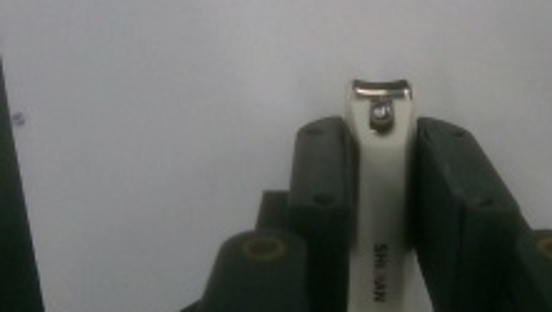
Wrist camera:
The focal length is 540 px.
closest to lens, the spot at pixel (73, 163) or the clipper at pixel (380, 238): the clipper at pixel (380, 238)
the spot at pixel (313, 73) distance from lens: 12.8 centimeters
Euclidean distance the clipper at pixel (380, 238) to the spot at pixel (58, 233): 8.1 centimeters
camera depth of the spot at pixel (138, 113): 13.3 centimeters
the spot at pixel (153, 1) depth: 13.5 centimeters
